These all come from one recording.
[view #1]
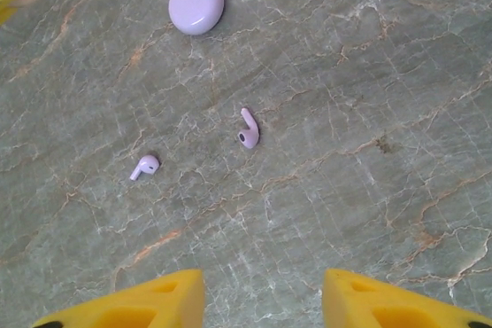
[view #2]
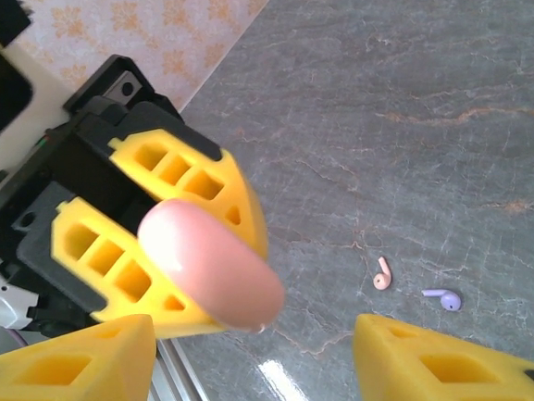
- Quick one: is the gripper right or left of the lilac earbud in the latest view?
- left
